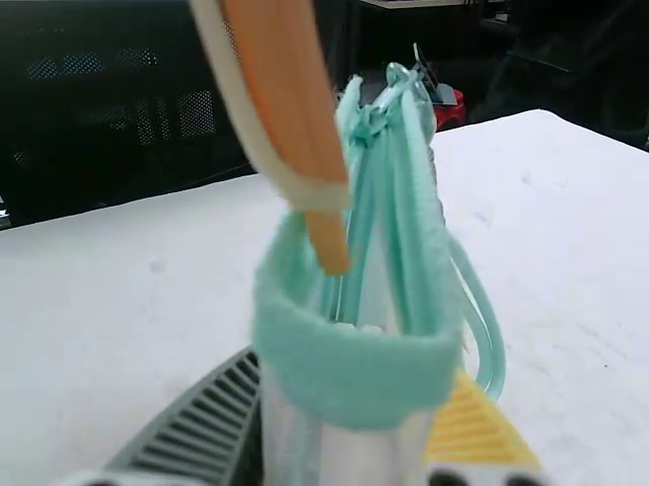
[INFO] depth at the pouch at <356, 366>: 0.075 metres.
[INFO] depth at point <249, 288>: 0.360 metres.
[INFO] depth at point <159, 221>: 0.432 metres.
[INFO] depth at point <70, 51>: 0.503 metres.
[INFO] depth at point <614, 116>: 1.218 metres.
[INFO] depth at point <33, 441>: 0.263 metres.
